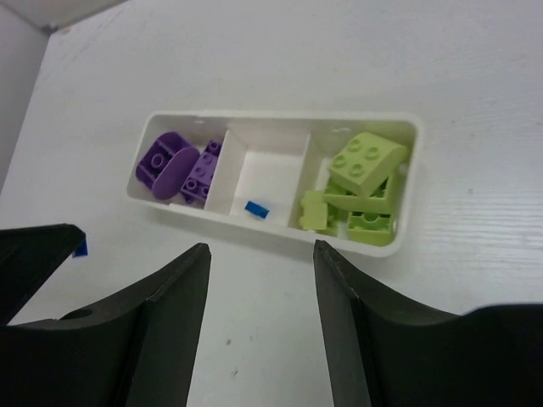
If the yellow-green lego at column 370, row 157 were moved to the opposite side of the gripper, would it then be to the right of the gripper from the camera's view? Answer: No.
Would denying that the yellow-green lego at column 370, row 157 is to the right of the tiny dark blue lego at column 259, row 211 be a mistake? Answer: Yes.
